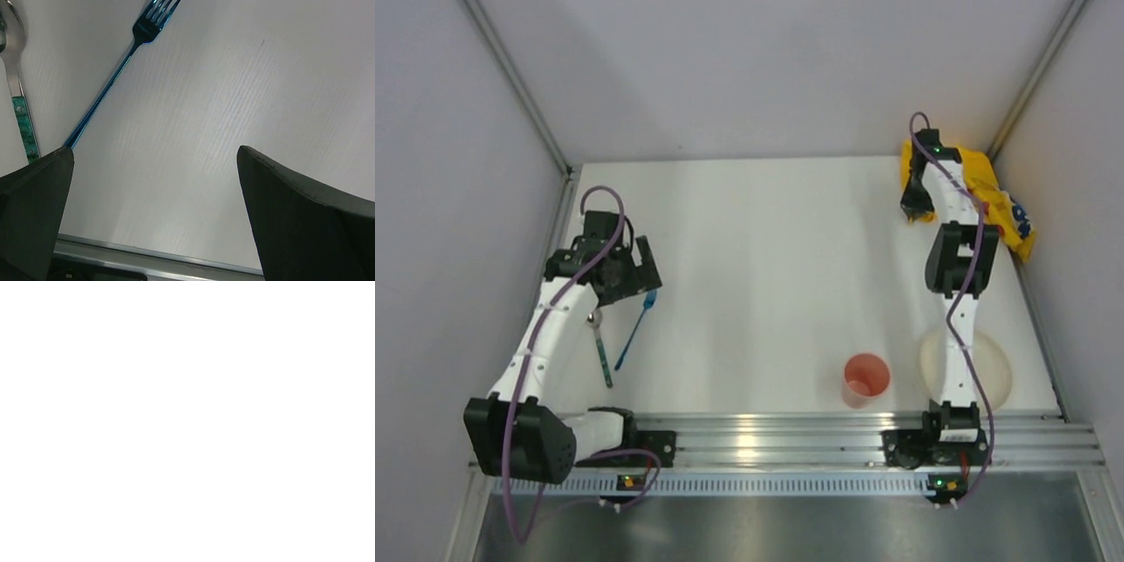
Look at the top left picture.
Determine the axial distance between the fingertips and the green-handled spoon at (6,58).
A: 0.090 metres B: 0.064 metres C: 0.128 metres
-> C
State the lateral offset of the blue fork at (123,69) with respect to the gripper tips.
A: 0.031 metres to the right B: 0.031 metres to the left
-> B
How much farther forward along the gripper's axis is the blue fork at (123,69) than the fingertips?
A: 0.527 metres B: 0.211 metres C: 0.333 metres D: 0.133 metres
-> D
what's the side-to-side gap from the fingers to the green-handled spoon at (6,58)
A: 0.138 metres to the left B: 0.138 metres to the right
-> A
